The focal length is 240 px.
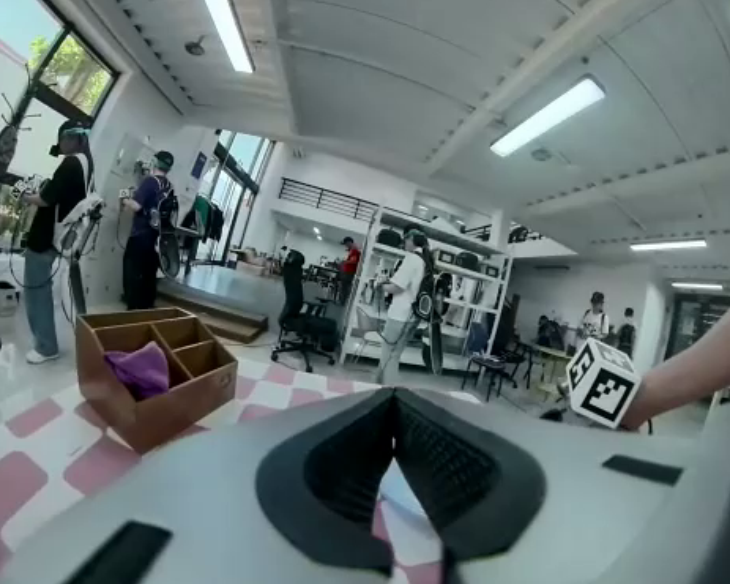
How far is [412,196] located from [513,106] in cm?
306.0

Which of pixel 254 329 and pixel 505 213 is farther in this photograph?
pixel 505 213

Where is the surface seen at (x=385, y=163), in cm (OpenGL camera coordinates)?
(26.2, 181.1, -307.1)

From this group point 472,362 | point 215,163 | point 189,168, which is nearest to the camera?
point 472,362

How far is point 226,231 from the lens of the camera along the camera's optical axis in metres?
5.14

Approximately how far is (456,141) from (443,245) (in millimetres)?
1327

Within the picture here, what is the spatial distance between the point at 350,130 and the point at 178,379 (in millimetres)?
3372

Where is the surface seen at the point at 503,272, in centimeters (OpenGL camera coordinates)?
(200.8, 26.8, -310.5)

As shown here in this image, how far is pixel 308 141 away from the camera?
9.603 ft

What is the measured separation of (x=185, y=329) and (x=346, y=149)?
331.9 centimetres

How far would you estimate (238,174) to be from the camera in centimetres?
478.3

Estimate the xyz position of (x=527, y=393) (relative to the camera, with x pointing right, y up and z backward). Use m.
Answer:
(2.181, -1.448, -2.724)

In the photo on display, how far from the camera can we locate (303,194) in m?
4.60

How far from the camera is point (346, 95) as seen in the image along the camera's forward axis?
2.12 metres

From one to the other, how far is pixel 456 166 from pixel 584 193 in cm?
185.3

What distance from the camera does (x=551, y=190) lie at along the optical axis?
264.7 centimetres

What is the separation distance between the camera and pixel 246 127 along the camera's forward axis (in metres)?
2.76

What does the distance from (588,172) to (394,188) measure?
11.083ft

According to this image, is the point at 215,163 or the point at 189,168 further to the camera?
the point at 215,163

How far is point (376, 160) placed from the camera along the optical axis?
10.009 ft

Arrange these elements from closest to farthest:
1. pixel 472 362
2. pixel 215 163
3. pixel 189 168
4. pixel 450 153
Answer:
pixel 450 153, pixel 472 362, pixel 189 168, pixel 215 163

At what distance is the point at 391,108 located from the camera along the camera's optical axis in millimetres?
2173
